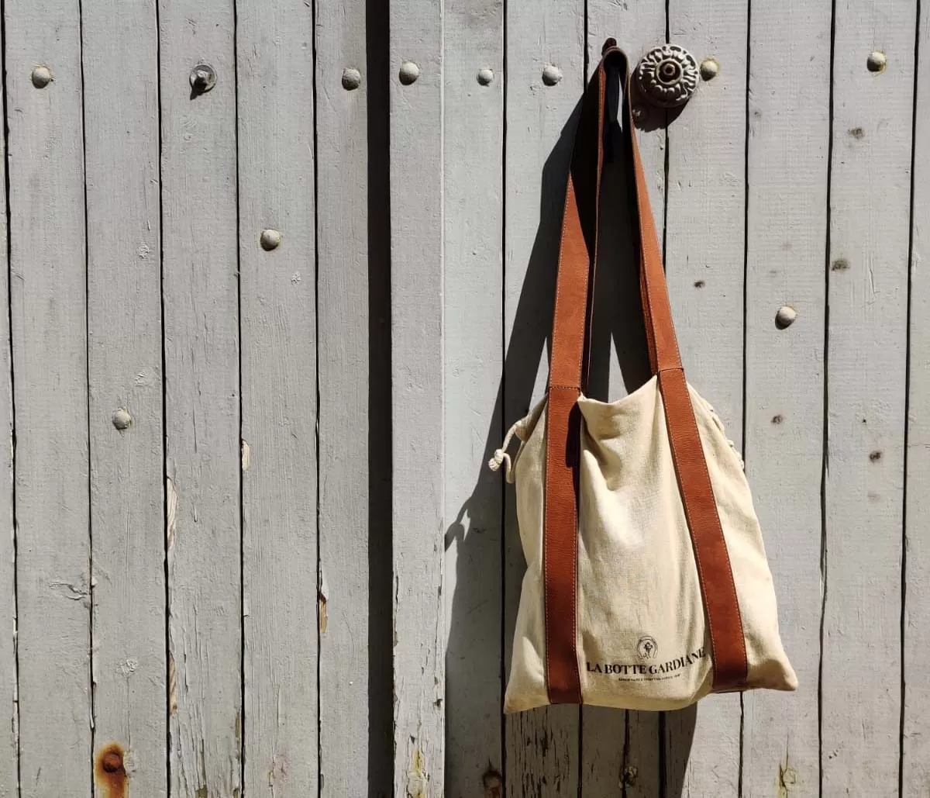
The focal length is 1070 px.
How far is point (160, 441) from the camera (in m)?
1.46
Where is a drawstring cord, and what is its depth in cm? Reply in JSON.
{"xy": [503, 455], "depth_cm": 136.4}
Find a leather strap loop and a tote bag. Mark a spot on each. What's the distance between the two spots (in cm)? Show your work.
Leather strap loop: at (571, 421), depth ≈ 135.1 cm
Tote bag: at (629, 498), depth ≈ 131.8 cm
Difference in the image plane ≈ 11.5 cm
Depth difference = 135.1 - 131.8 = 3.3 cm
Total distance = √(difference in the image plane² + depth difference²) = √(11.5² + 3.3²) = 12.0 cm
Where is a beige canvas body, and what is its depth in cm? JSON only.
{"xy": [641, 564], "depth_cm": 129.2}
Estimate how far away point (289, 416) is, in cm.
145.2
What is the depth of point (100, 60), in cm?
144.0
